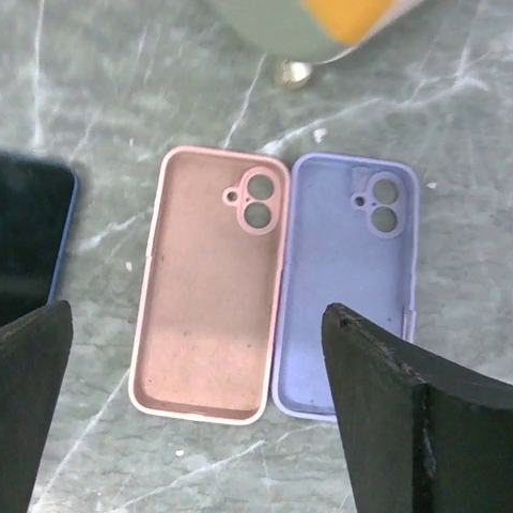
How far are the fingers' ends from the pink phone case near (201, 362)? (Unit: inches)
~4.7 inches.
Lateral offset, tool tip to the lavender phone case near (348, 259)? (Unit: inches)
3.3 inches to the right.
Teleop check — nudging the hand 8 inches forward, would it still be short of the dark blue phone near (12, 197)?
No.
Relative to the gripper, how far over to the left or right is the dark blue phone? (Unit: inches)
4.3 inches to the left.
